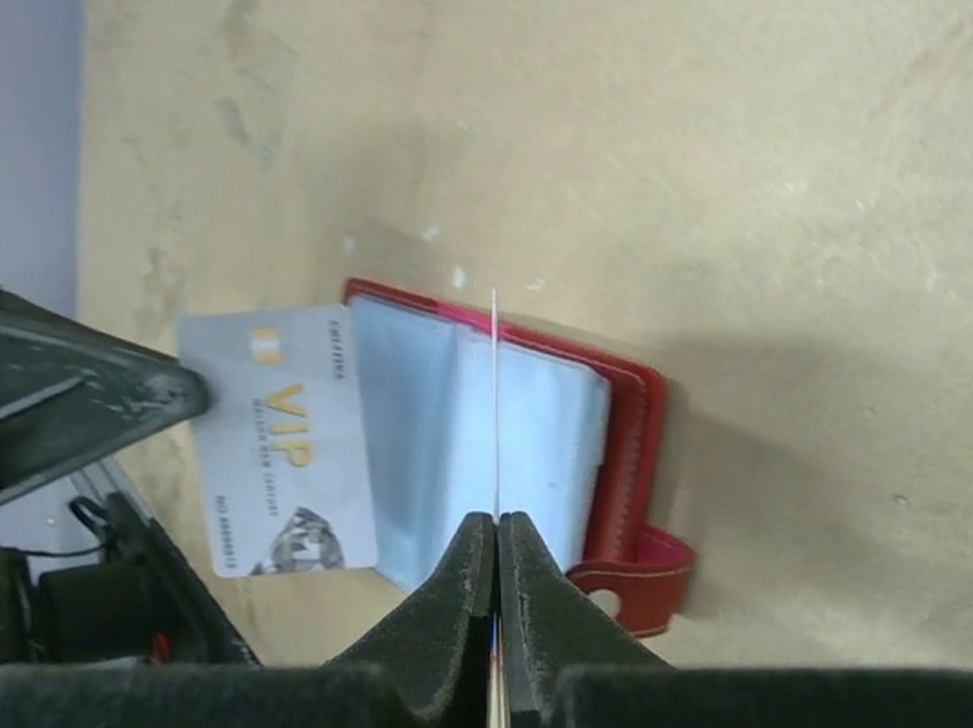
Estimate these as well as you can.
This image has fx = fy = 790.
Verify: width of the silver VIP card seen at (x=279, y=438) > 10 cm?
nope

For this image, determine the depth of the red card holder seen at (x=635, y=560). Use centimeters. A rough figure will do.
The depth of the red card holder seen at (x=635, y=560) is 20 cm.

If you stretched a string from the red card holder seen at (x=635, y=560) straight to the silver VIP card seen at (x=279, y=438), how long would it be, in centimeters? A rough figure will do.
Straight-line distance, the red card holder seen at (x=635, y=560) to the silver VIP card seen at (x=279, y=438): 11 cm.

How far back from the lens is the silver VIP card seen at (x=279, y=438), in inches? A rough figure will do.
In camera coordinates, the silver VIP card seen at (x=279, y=438) has a depth of 9 in.

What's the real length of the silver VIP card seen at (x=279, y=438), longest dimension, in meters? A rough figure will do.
At full length, the silver VIP card seen at (x=279, y=438) measures close to 0.08 m.

